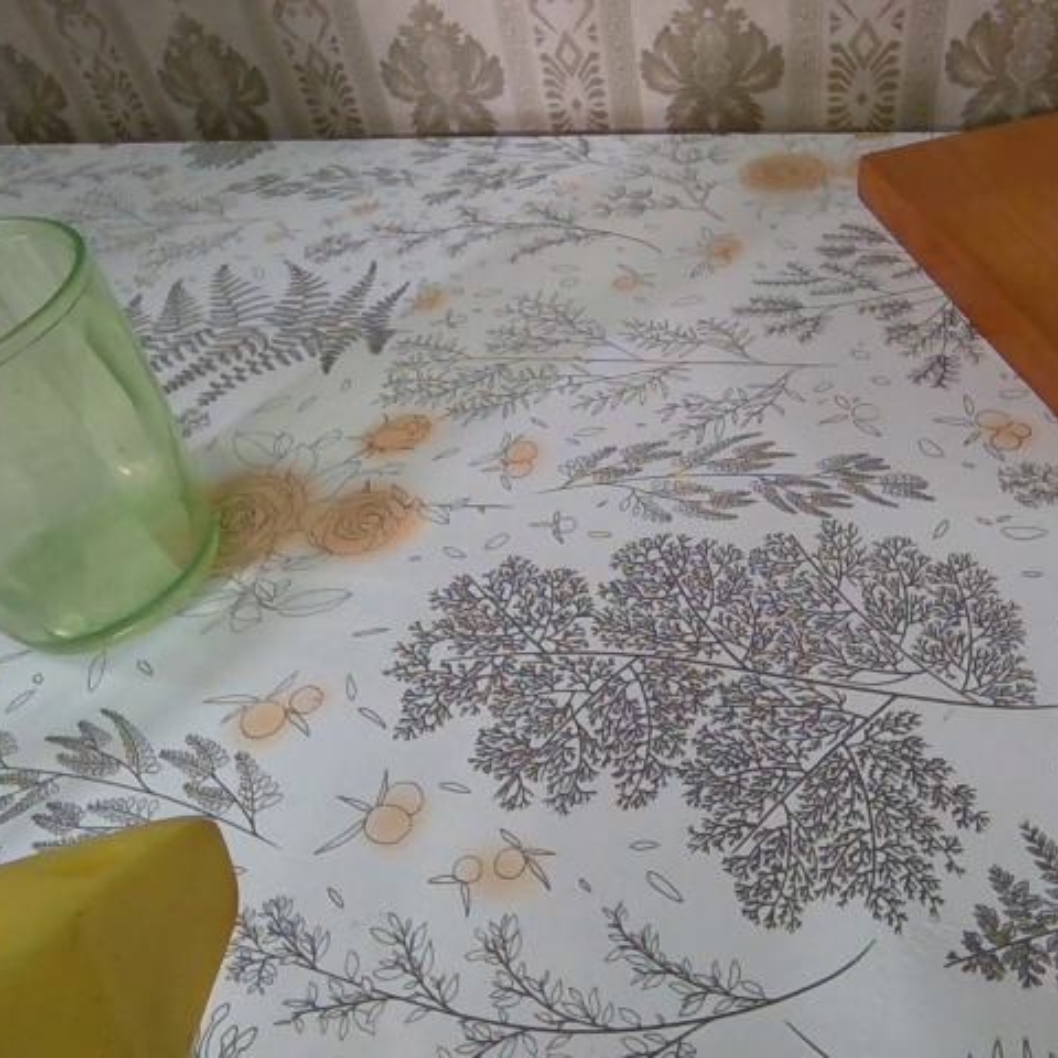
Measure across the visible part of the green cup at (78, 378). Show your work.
Physical size ≈ 10.6 cm
Opposite edges: (78, 232), (78, 646)
Size in the image = 646 - 232 = 414 px
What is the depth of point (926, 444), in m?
0.254
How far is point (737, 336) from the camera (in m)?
0.301
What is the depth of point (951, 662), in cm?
20.3
